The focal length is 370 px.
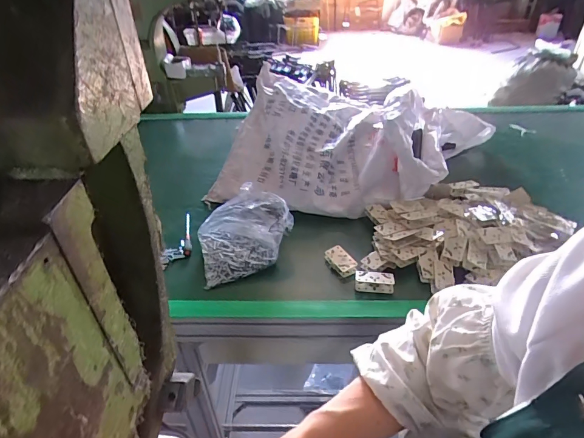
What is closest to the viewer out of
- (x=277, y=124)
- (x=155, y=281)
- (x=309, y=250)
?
(x=155, y=281)

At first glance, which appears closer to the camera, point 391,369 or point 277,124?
point 391,369

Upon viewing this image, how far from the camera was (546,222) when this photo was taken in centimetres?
89.1

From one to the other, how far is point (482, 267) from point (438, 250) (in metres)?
0.10

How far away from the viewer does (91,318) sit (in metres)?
0.15

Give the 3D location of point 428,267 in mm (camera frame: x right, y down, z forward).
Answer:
(295, 104, 805)

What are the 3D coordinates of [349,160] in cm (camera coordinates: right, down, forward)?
(16.5, -16.7, 106.3)

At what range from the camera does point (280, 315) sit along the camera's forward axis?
2.432 feet

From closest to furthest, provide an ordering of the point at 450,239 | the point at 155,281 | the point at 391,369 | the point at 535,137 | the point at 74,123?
the point at 74,123
the point at 155,281
the point at 391,369
the point at 450,239
the point at 535,137

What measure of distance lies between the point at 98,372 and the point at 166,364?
3.49 inches

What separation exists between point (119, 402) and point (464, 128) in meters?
1.29

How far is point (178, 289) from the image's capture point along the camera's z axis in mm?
819

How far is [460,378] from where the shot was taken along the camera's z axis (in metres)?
0.32

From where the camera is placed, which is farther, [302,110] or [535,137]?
[535,137]

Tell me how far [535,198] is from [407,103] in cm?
66.1

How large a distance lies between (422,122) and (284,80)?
0.47 metres

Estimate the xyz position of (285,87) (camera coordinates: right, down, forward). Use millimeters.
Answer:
(-22, -419, 1190)

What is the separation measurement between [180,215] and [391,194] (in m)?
0.59

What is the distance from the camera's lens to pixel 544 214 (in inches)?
35.45

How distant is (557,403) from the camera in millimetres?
210

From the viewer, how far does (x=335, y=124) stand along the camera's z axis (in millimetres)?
1166

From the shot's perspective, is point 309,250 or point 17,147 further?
point 309,250

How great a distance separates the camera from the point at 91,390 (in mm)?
150
